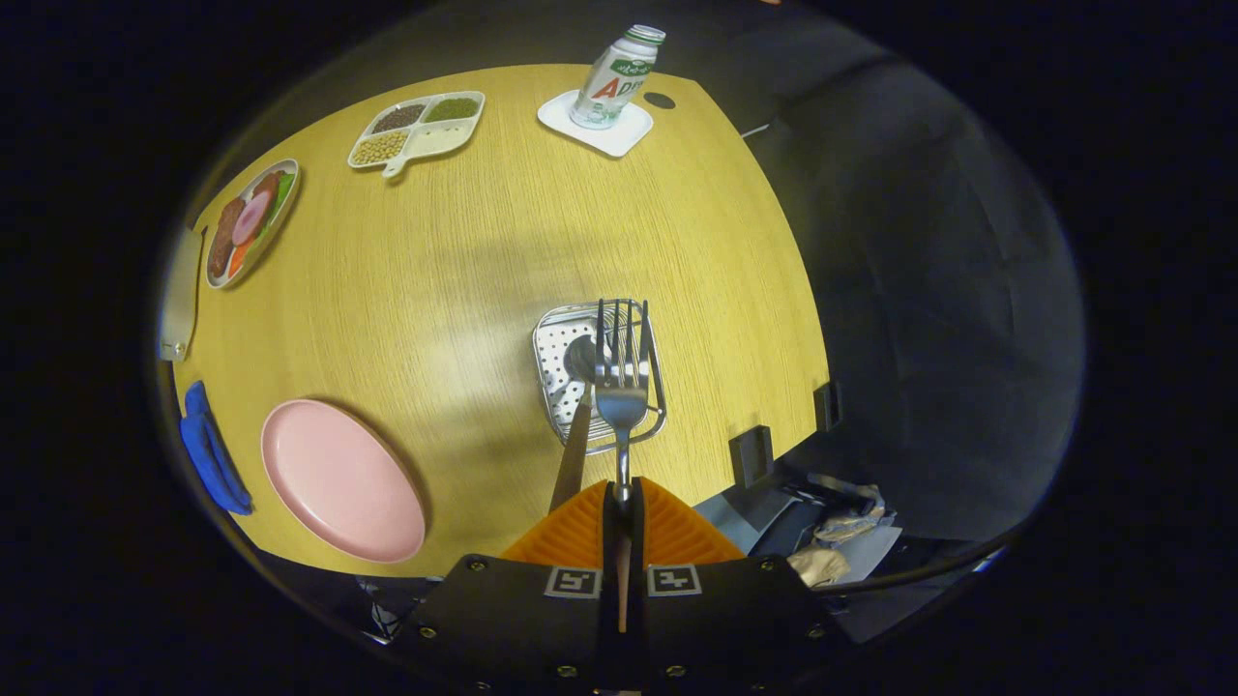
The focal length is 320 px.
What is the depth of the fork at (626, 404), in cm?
14.7
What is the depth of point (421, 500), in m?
0.232
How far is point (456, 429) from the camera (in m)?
0.251
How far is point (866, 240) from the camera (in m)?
0.497
